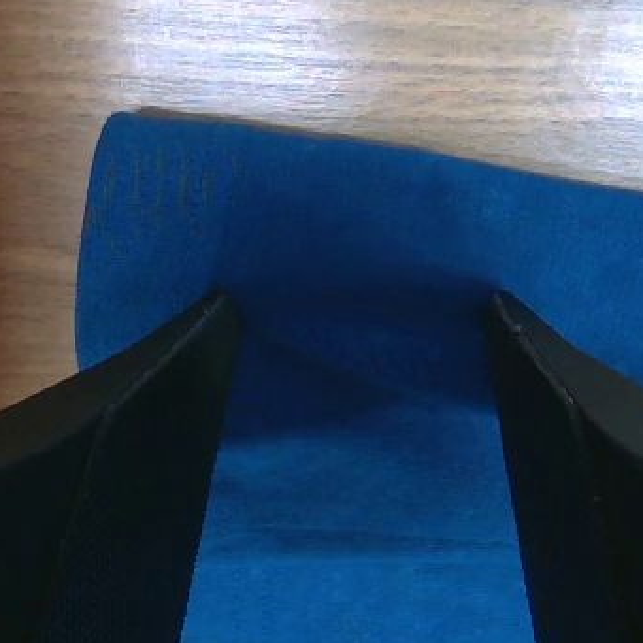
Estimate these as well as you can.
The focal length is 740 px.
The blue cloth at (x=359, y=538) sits 168 mm from the camera.
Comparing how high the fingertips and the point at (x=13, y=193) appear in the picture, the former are lower.
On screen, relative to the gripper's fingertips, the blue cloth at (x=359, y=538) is lower.
